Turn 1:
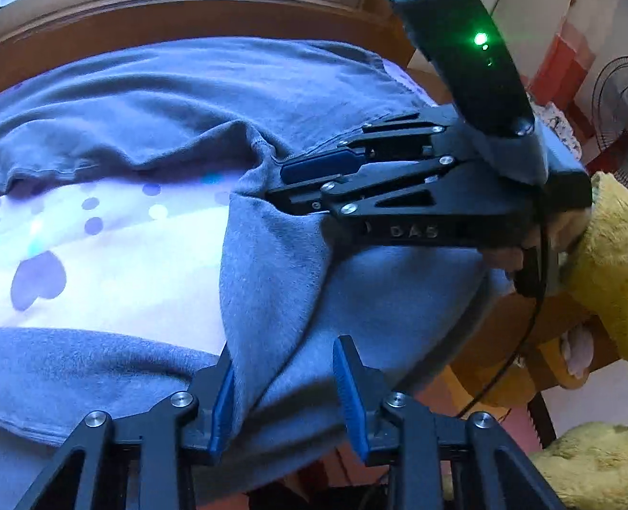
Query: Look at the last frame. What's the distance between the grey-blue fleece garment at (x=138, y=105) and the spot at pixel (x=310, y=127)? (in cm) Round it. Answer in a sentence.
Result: distance from the grey-blue fleece garment at (x=138, y=105) to the spot at pixel (x=310, y=127) is roughly 16 cm
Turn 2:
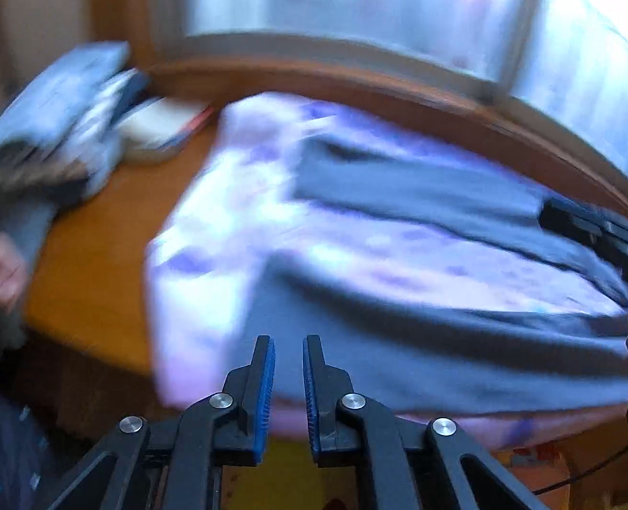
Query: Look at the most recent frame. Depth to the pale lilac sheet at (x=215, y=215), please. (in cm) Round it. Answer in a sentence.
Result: The camera depth at the pale lilac sheet at (x=215, y=215) is 30 cm.
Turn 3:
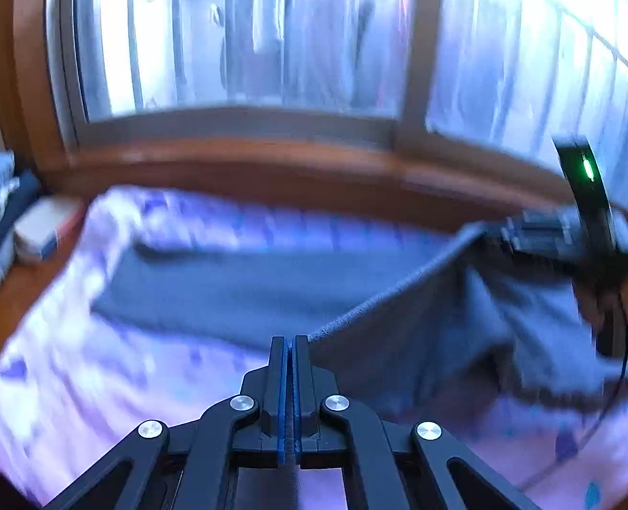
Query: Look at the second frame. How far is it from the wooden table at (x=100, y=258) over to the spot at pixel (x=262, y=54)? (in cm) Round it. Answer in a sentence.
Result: The spot at pixel (x=262, y=54) lies at a distance from the wooden table at (x=100, y=258) of about 50 cm.
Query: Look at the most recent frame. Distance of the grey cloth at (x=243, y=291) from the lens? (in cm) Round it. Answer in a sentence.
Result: The camera depth at the grey cloth at (x=243, y=291) is 32 cm.
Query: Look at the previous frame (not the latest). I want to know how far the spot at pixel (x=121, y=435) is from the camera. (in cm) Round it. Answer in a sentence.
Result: The depth of the spot at pixel (x=121, y=435) is 5 cm.
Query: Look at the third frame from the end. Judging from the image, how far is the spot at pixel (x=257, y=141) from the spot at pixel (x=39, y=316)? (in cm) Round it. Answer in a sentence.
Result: The distance from the spot at pixel (x=257, y=141) to the spot at pixel (x=39, y=316) is 19 cm.
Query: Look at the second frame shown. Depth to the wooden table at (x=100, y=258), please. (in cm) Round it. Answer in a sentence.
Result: Measured from the camera, the wooden table at (x=100, y=258) is 27 cm away.
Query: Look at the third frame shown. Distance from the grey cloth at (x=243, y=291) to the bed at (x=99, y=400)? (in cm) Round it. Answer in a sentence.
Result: The vector from the bed at (x=99, y=400) to the grey cloth at (x=243, y=291) has a length of 20 cm.
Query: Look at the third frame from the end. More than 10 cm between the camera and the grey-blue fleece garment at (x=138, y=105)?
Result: yes
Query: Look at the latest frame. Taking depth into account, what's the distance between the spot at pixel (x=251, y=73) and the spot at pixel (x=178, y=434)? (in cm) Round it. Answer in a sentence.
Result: The spot at pixel (x=251, y=73) and the spot at pixel (x=178, y=434) are 54 cm apart.
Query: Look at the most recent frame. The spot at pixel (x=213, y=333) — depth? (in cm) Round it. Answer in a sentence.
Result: From the lens, the spot at pixel (x=213, y=333) is about 28 cm away.
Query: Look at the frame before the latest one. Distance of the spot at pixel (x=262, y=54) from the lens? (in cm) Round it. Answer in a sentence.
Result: Seen from the camera, the spot at pixel (x=262, y=54) lies at a depth of 50 cm.
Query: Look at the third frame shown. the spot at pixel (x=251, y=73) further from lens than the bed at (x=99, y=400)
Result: yes
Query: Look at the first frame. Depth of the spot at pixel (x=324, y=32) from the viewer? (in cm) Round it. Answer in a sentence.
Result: The camera depth at the spot at pixel (x=324, y=32) is 41 cm.
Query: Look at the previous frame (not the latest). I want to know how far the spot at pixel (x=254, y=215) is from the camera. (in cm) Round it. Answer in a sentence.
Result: Seen from the camera, the spot at pixel (x=254, y=215) lies at a depth of 31 cm.
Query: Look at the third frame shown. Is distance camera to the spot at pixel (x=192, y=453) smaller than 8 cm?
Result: yes
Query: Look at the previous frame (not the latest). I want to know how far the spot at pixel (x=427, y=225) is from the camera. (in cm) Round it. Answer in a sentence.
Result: The depth of the spot at pixel (x=427, y=225) is 34 cm.
